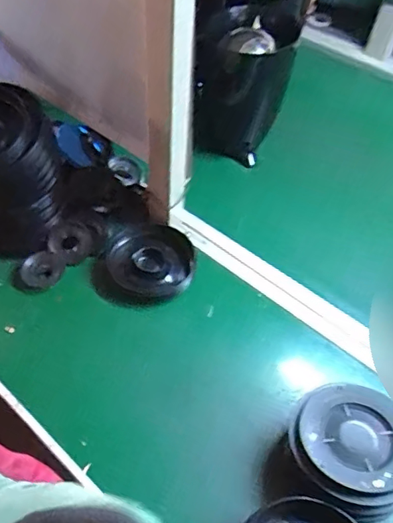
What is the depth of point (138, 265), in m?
0.654
